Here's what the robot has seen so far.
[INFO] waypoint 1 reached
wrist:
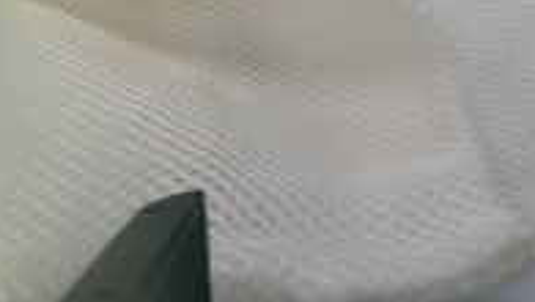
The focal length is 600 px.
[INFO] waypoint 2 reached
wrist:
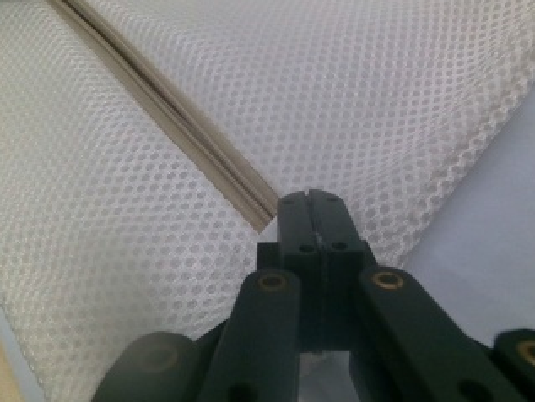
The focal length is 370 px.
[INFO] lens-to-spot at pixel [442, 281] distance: 0.113 m.
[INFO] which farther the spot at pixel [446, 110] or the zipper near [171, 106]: The zipper near [171, 106].
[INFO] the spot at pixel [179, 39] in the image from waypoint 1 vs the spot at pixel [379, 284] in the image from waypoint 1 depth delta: 0.064 m.
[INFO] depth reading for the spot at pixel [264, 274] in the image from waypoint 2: 0.069 m.
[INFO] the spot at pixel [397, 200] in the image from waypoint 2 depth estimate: 0.095 m.
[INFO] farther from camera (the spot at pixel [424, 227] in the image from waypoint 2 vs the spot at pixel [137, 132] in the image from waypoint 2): The spot at pixel [137, 132] in the image from waypoint 2.
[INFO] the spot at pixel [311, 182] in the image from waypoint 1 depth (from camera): 0.127 m.
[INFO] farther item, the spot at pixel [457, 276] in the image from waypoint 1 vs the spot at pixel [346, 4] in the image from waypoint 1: The spot at pixel [346, 4] in the image from waypoint 1.
